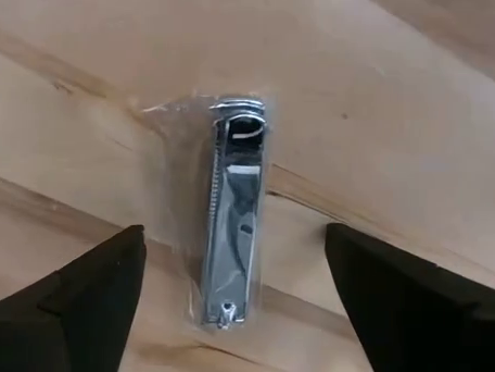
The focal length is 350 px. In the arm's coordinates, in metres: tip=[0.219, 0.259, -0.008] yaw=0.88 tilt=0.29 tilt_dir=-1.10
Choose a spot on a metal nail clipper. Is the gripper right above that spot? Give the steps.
Metal nail clipper: pixel (237, 193)
Where the gripper would land: (243, 236)
Gap right in the picture ≈ -0.002 m
Gap up in the picture ≈ 0.019 m
Picture right, in the arm's axes = (cos(yaw), sin(yaw)) = (cos(0.88), sin(0.88)) = (0.637, 0.771)
Picture up, in the arm's axes = (-sin(yaw), cos(yaw)) = (-0.771, 0.637)
Move = gap right × picture right + gap up × picture up = -0.002 × (0.637, 0.771) + 0.019 × (-0.771, 0.637) = (-0.016, 0.011) m
Goal = tip + move = (0.219, 0.259) + (-0.016, 0.011) = (0.203, 0.270) m
Length of the move = √((-0.016)² + 0.011²) = 0.019 m
Lined up (within 0.02 m)? 0.019 < 0.02, so yes
